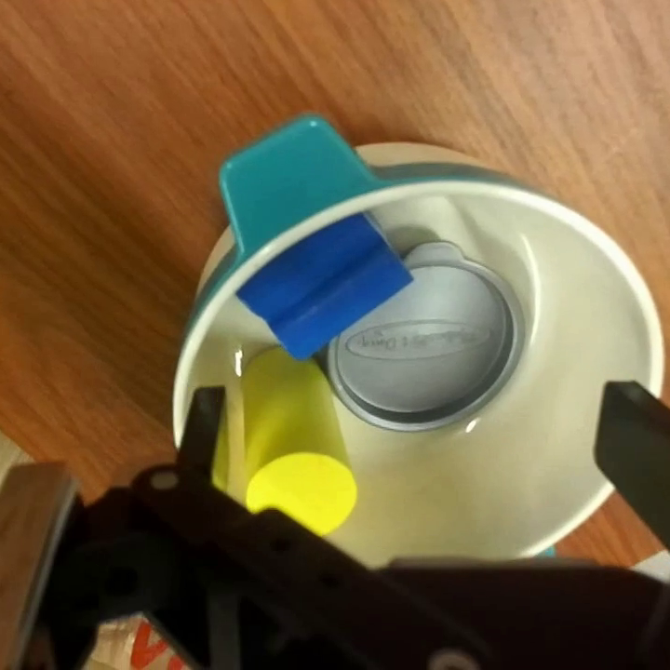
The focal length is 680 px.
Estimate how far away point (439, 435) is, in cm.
23.2
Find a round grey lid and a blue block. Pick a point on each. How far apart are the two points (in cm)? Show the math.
Round grey lid: pixel (426, 344), depth ≈ 22.2 cm
Blue block: pixel (324, 287), depth ≈ 17.7 cm
Gap across the image ≈ 3.9 cm
Depth gap = 22.2 − 17.7 = 4.5 cm
Straight-line distance = √(gap across the image² + depth gap²) = √(3.9² + 4.5²) = 6.0 cm
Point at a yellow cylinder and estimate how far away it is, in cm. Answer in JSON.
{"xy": [302, 489], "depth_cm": 17.9}
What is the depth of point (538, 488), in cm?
20.0
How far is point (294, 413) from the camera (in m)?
0.191
